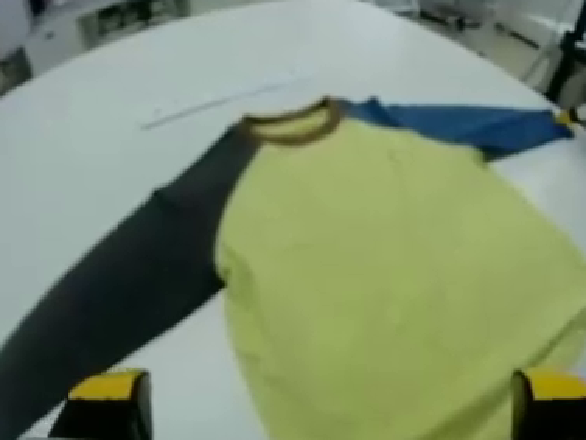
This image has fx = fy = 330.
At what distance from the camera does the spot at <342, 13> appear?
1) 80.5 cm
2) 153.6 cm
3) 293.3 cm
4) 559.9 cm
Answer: 1)
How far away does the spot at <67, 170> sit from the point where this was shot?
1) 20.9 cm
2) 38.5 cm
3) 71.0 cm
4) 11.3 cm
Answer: 2)
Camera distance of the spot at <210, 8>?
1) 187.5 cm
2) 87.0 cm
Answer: 1)
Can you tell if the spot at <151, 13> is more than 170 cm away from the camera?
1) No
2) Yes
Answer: 2)
